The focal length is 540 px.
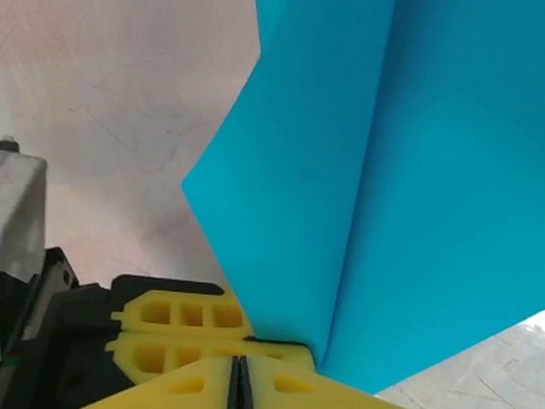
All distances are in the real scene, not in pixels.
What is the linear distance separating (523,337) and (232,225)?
0.245 ft

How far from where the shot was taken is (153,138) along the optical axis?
9.53 inches

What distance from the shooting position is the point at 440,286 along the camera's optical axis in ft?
0.464

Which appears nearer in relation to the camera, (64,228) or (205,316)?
(205,316)

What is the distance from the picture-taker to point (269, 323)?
0.167m

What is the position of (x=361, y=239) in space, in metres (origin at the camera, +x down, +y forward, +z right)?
(0.010, 0.155, 0.025)

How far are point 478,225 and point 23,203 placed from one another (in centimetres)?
11.0

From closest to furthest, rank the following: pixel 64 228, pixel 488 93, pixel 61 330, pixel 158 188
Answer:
pixel 488 93, pixel 61 330, pixel 158 188, pixel 64 228

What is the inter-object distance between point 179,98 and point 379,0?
114 millimetres

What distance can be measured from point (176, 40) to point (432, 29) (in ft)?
0.378

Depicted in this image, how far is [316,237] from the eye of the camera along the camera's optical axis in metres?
0.147

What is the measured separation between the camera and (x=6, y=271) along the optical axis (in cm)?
12.5

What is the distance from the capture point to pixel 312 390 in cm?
7.7

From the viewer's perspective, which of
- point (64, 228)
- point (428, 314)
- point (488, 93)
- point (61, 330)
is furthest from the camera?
point (64, 228)

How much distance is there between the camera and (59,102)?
32.3cm

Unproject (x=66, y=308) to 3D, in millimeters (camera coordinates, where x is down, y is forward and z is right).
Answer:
(35, 174, -68)

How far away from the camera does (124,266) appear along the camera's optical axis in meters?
0.306

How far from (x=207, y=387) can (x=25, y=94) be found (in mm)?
357

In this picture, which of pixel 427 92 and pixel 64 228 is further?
pixel 64 228

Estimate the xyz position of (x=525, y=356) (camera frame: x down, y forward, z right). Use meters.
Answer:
(0.036, 0.132, 0.059)

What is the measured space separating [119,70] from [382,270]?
0.165 meters

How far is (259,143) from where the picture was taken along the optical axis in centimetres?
12.9
